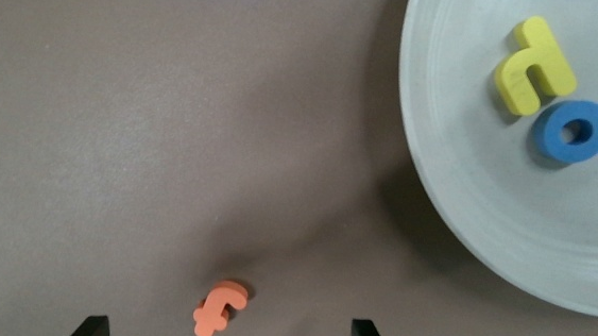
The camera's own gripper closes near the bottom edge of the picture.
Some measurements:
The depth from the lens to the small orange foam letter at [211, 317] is 0.20 metres.
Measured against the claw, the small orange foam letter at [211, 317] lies left.
